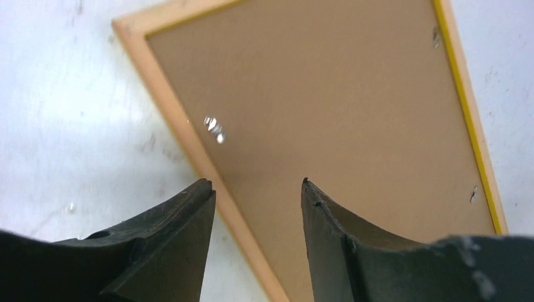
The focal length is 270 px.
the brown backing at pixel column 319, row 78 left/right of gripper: right
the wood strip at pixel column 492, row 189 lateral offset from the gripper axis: right: 33.5 cm
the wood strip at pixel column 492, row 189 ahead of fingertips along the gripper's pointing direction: 13.3 cm
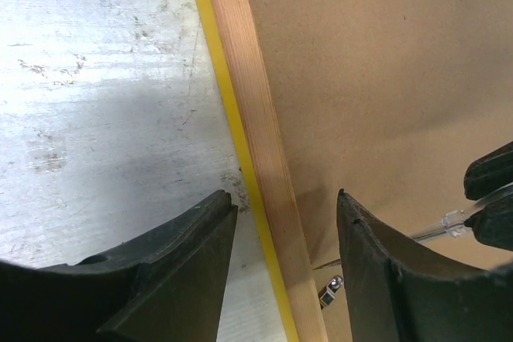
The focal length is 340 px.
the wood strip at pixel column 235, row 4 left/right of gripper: left
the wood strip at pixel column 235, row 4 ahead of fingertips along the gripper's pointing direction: 5.2 cm
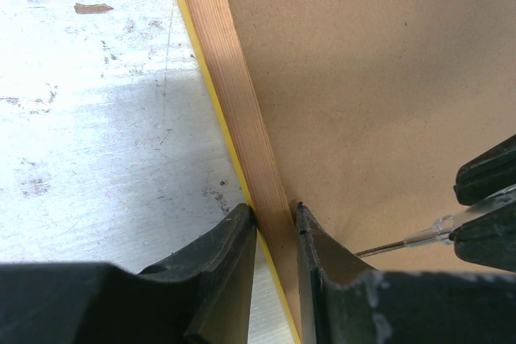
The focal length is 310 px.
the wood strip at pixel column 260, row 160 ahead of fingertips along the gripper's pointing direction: 0.8 cm
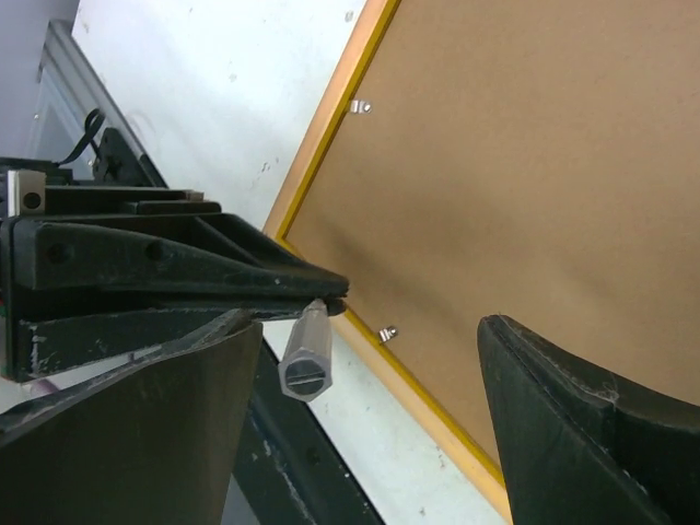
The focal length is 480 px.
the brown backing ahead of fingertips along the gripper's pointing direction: 9.6 cm
